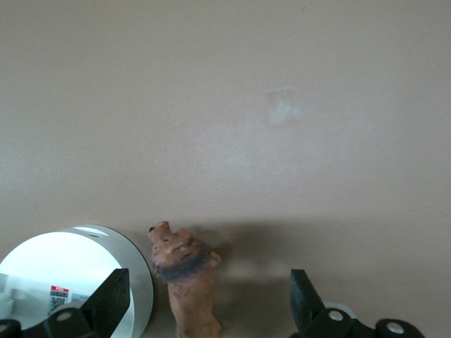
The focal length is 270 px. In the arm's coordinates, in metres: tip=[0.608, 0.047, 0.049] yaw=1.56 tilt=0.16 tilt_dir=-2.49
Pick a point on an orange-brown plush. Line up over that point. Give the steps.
Orange-brown plush: pixel (184, 262)
Where the gripper would land: (215, 264)
Offset right in the image: about -0.016 m
Offset up in the image: about 0.008 m
Image right, in the arm's axes = (cos(yaw), sin(yaw)) = (cos(1.56), sin(1.56)) = (0.011, 1.000)
Image up, in the arm's axes = (-sin(yaw), cos(yaw)) = (-1.000, 0.011)
Move = offset right * image right + offset up * image up = -0.016 * (0.011, 1.000) + 0.008 * (-1.000, 0.011) = (-0.008, -0.016) m
New position = tip + move = (0.608, 0.047) + (-0.008, -0.016) = (0.600, 0.031) m
Length of the move = sqrt((-0.008)^2 + (-0.016)^2) = 0.018 m
Lined up before the move (within 0.02 m)? 0.018 < 0.02, so yes
